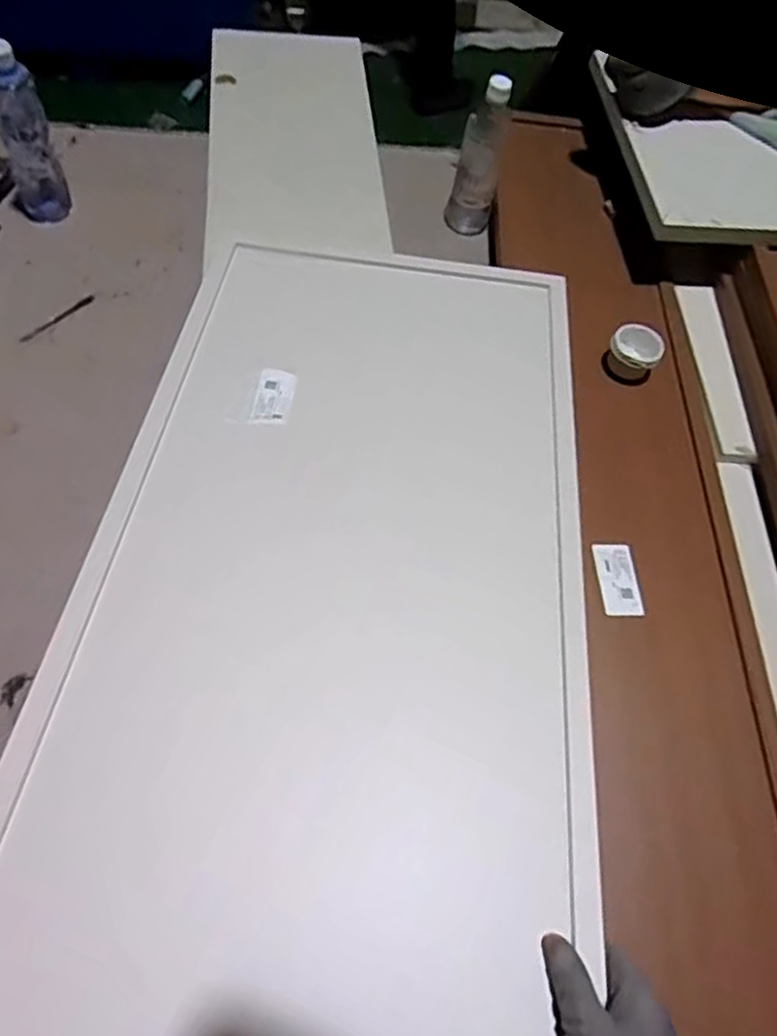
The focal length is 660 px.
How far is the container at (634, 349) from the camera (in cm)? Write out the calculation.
Endpoints: (604, 353), (664, 353)
Real size ~ 7.2 cm
Apparent size = 664 - 604 = 60 px
Distance = focal length * real size / apparent size = 660 * 7.2 / 60 = 79.2 cm
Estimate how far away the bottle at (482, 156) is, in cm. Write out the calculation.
Endpoints: (499, 74), (461, 236)
Real size ~ 23.1 cm
Apparent size = sqrt((499 - 461)**2 + (236 - 74)**2) = 166 px
Distance = focal length * real size / apparent size = 660 * 23.1 / 166 = 91.8 cm
